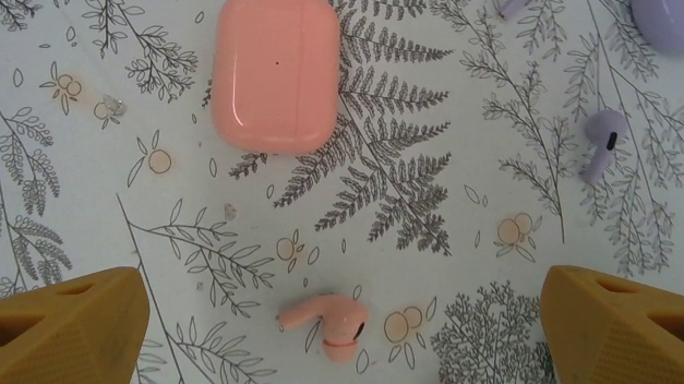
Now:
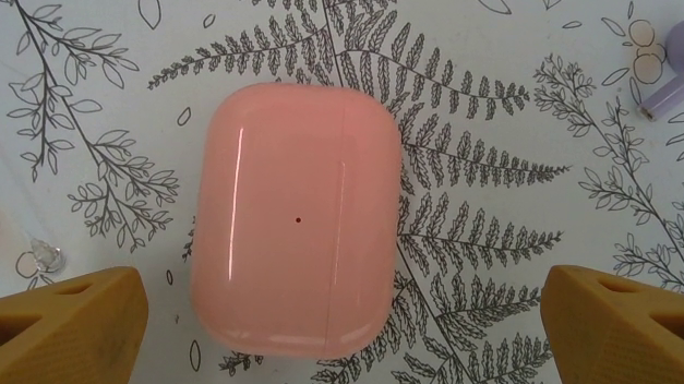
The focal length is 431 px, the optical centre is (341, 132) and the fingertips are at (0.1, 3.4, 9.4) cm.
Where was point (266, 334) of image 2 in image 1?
[260, 136]
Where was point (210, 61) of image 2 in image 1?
out of view
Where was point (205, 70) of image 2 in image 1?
out of view
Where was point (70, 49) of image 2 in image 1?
out of view
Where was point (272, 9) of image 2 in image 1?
out of view
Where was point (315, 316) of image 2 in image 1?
[288, 125]
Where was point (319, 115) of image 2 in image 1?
[287, 5]
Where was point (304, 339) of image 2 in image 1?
[282, 139]
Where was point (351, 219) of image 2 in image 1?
[309, 67]
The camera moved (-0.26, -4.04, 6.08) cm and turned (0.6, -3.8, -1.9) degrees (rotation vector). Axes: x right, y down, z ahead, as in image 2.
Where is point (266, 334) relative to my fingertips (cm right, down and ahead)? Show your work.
Match in image 1: (260, 136)
Lens distortion: small
Corrected for the turn = (260, 136) rotated by (-0.6, 3.8, 1.9) degrees = (289, 138)
Shift in y = 138 − 334 = -196 px
Pixels from centre = 138 − 132 = 6 px
Depth = (focal length × move down − pixels from centre × move ahead) ÷ shift = (431 × (-4.04) − 6 × 6.08) ÷ (-196) = (-1741.24 − 36.48) ÷ (-196) = -1777.72 ÷ (-196) = 9.1 cm
Right of the camera = (x − centre x) × depth ÷ focal length = (266 − 341) × 9.1 ÷ 431 = -1.6 cm
Down from the camera = (y − centre y) × depth ÷ focal length = (334 − 132) × 9.1 ÷ 431 = 4.3 cm
From the fingertips = (right, down, depth) − fingertips = (-1.6, 4.3, 9.1) − (0.1, 3.4, 9.4) = (-1.7, 0.9, -0.3) cm
Would closing now pinch that exact spot? yes
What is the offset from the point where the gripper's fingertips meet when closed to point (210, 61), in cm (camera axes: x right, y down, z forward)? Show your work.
Match in image 1: out of view, so can't triangulate
Depth ≈ 11.1 cm
Right of the camera = (x − centre x) × depth ÷ focal length = (210 − 341) × 11.1 ÷ 431 = -3.4 cm
Down from the camera = (y − centre y) × depth ÷ focal length = (61 − 132) × 11.1 ÷ 431 = -1.8 cm
From the fingertips = (right, down, depth) − fingertips = (-3.4, -1.8, 11.1) − (0.1, 3.4, 9.4) = (-3.5, -5.2, 1.7) cm
Would closing now pinch that exact spot? no
